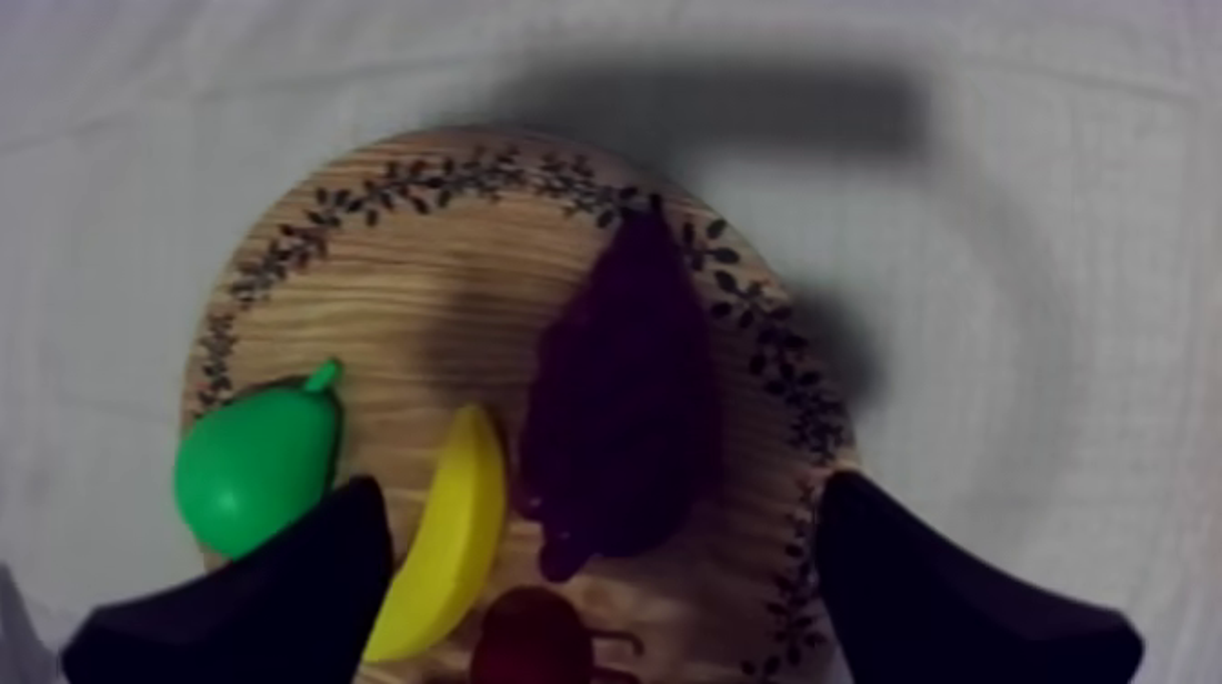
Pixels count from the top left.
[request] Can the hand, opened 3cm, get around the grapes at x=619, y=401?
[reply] no
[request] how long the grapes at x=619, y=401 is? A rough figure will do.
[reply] I make the grapes at x=619, y=401 about 10cm.
